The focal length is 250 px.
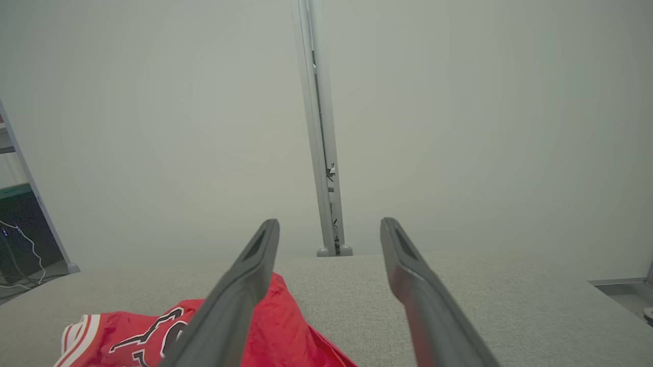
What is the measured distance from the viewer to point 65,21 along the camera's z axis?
67.4cm

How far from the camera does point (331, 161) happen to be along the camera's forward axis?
2.359 ft

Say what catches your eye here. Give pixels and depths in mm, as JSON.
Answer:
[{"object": "jersey", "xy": [285, 326], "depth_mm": 254}]

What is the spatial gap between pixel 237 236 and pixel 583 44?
41.11 inches

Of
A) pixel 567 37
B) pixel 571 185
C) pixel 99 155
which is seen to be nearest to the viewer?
pixel 567 37

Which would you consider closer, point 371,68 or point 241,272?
point 241,272

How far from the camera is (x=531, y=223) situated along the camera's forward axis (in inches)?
27.36

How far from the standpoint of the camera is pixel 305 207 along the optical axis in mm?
753

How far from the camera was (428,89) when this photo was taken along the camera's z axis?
0.637 metres

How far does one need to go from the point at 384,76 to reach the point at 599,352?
61.3cm

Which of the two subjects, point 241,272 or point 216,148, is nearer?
point 241,272

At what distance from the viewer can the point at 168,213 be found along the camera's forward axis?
80.4 centimetres

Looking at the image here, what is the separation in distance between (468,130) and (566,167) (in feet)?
0.921

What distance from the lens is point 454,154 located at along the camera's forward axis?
0.672 meters

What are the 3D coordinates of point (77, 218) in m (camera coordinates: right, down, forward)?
(-0.846, 0.123, 0.847)

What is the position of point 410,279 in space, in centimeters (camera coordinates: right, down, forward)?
(2.6, 2.9, 7.5)

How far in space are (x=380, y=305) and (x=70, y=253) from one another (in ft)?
3.760

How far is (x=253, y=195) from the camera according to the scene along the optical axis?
2.489ft
